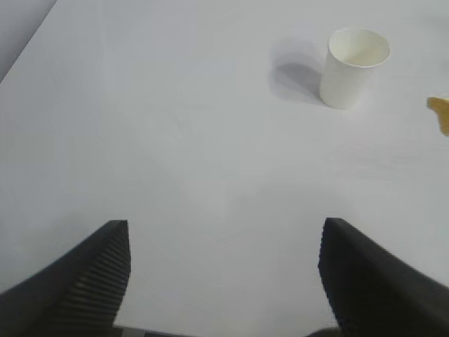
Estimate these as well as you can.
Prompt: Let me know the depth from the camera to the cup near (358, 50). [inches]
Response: 18.2

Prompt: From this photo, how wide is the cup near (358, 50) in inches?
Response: 2.3

